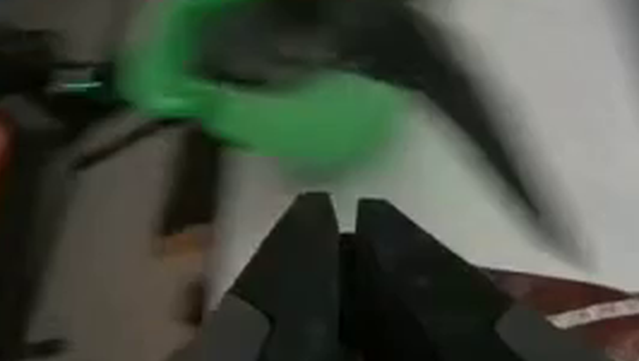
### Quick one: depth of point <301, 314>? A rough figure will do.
about 72mm

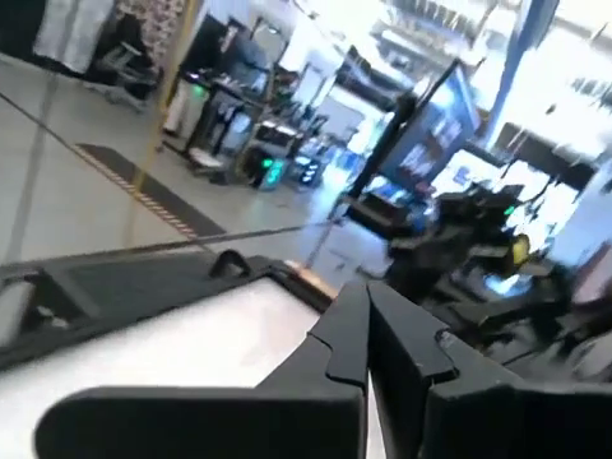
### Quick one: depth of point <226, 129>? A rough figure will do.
about 4704mm

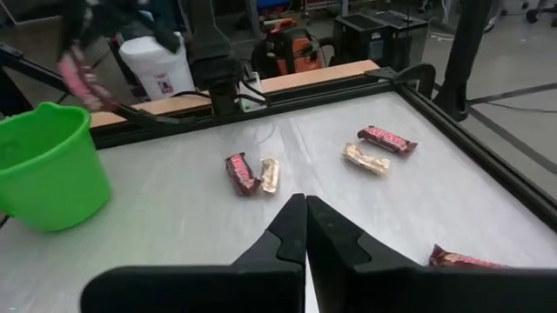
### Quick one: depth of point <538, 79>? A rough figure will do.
about 2187mm

